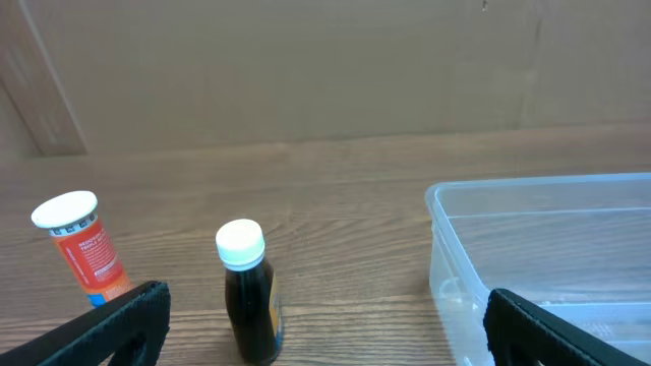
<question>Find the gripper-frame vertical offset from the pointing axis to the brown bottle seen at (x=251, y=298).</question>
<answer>The gripper should go 0.089 meters down.</answer>
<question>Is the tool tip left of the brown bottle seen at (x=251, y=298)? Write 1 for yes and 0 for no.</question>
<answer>0</answer>
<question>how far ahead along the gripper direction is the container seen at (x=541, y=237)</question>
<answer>0.172 meters forward.</answer>
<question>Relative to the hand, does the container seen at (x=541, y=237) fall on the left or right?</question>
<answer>That's right.</answer>
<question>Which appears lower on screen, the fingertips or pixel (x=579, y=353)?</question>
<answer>Pixel (x=579, y=353) is lower in the image.</answer>
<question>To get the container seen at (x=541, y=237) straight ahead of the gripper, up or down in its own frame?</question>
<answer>It's down in the gripper's frame.</answer>
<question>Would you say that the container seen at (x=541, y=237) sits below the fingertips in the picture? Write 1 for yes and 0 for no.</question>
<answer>0.</answer>
